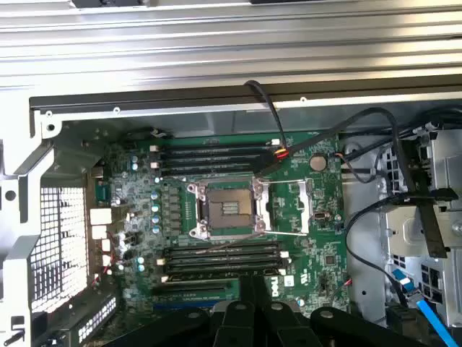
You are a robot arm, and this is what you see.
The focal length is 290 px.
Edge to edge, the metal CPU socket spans 0.055 m.
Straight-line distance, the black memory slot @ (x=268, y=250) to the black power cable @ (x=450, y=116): 0.238 m.
